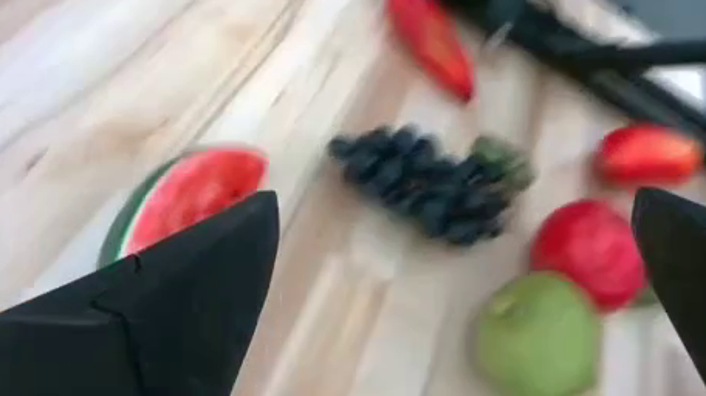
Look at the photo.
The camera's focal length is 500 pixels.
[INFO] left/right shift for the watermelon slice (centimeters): 12.8 to the left
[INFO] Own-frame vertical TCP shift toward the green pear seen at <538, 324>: down
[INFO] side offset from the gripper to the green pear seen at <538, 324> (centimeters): 6.6 to the right
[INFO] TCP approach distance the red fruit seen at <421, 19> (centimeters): 35.9
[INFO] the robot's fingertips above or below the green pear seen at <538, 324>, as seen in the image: above
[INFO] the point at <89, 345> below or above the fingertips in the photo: below
